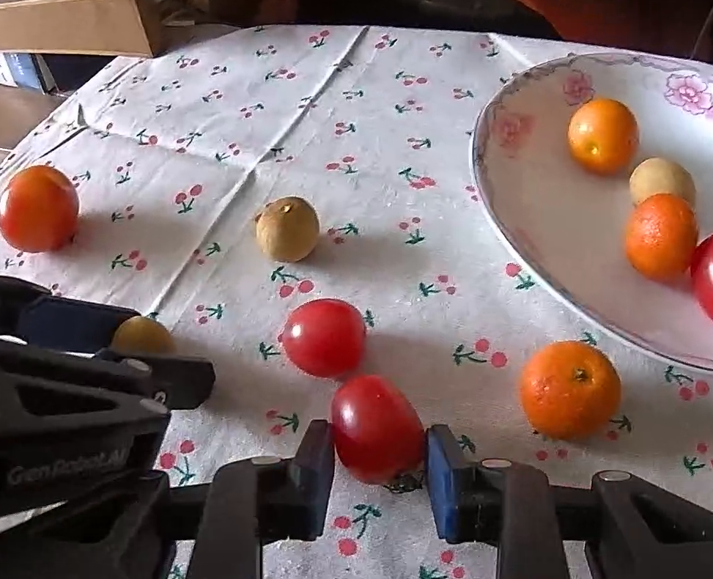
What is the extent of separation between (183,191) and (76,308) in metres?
0.10

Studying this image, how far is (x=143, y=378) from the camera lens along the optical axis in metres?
0.14

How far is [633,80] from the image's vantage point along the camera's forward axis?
24.1 centimetres

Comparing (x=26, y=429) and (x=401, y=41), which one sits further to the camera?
(x=401, y=41)

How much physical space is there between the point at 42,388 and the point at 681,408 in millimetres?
194

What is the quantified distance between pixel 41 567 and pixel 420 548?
12.3 centimetres

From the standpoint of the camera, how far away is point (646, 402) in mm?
170

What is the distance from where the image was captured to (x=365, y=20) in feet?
1.28

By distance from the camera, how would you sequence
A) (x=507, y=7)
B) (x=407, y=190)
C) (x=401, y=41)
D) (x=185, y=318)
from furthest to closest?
(x=507, y=7) > (x=401, y=41) > (x=407, y=190) > (x=185, y=318)

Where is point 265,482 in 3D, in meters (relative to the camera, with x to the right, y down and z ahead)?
(-0.017, 0.036, 0.097)

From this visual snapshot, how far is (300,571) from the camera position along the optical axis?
152mm

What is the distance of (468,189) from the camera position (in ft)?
0.78

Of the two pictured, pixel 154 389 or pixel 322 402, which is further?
pixel 322 402

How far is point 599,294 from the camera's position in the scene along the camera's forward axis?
0.18 meters

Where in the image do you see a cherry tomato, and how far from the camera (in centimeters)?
(376, 428), 13.4 centimeters

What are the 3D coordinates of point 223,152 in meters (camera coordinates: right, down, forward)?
(-0.069, -0.071, 0.272)

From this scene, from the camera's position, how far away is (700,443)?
158mm

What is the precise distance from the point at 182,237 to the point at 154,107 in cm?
11.9
